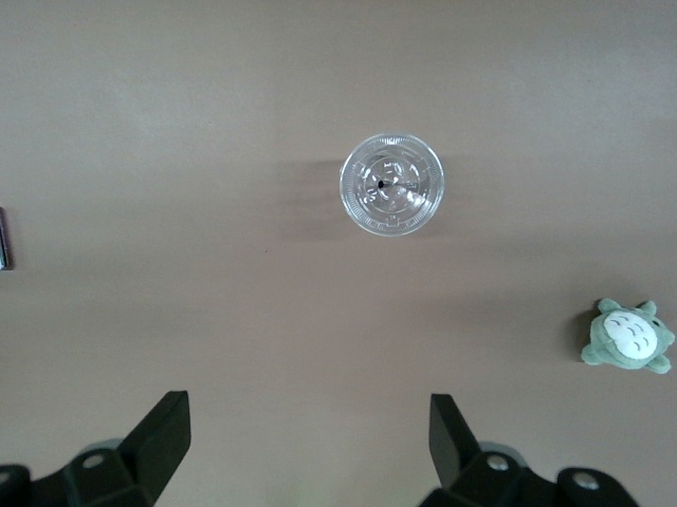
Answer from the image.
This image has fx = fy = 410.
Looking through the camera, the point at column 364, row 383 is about 0.60 m away.
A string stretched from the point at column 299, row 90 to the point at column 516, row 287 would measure 0.39 m.
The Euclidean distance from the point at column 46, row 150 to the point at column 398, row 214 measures 0.47 m.
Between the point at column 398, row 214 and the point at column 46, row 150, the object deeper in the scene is the point at column 46, row 150.
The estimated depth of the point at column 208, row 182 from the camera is 0.53 m.
